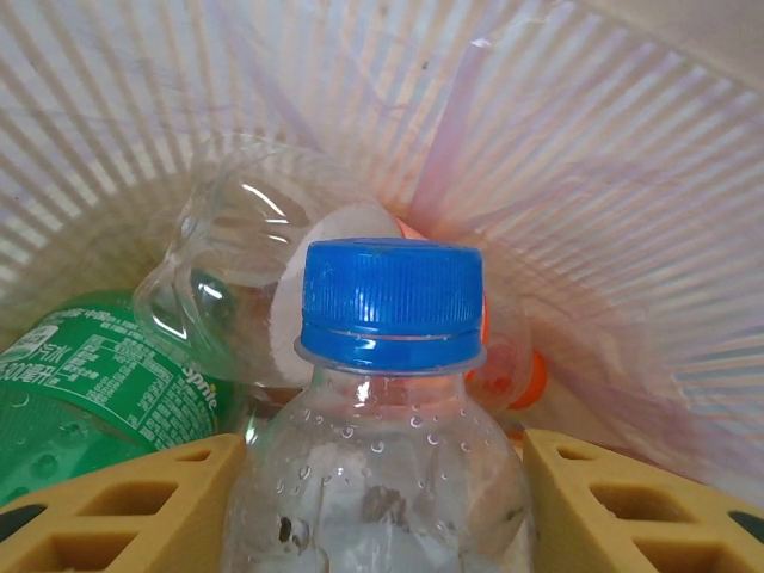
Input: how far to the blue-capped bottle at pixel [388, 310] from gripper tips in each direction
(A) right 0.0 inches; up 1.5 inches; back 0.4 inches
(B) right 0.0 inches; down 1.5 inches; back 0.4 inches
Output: A
